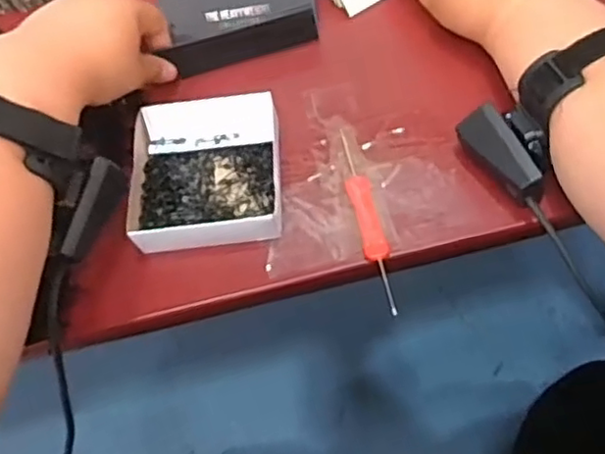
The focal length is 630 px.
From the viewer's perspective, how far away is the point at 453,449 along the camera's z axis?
102.5 cm

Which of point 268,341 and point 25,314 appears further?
point 268,341

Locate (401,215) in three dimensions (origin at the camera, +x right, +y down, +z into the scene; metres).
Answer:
(0.067, -0.008, 0.423)

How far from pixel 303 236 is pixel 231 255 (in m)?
0.05

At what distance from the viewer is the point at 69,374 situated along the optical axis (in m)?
1.05

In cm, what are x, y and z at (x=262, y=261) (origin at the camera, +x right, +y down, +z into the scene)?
(-2.6, 2.3, 42.6)

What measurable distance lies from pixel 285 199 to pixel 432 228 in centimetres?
10.4

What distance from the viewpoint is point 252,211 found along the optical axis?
440 mm

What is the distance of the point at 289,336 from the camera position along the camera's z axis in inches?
44.24

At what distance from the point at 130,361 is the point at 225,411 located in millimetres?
179

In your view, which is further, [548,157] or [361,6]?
[361,6]

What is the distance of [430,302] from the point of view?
112.9cm

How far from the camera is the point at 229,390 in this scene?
1.11 meters

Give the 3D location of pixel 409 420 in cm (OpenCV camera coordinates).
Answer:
(18.1, 32.7, 105.6)

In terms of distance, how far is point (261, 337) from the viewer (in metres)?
1.13

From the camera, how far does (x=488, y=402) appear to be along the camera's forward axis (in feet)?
3.46

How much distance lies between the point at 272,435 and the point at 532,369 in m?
0.47

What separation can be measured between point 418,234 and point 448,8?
0.577 ft

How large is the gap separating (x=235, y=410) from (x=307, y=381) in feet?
0.43

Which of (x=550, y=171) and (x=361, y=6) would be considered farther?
(x=361, y=6)

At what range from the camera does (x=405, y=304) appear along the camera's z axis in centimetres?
112.2

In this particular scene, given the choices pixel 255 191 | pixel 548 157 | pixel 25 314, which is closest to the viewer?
pixel 25 314

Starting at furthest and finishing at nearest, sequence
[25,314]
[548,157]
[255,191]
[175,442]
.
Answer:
[175,442] → [255,191] → [548,157] → [25,314]
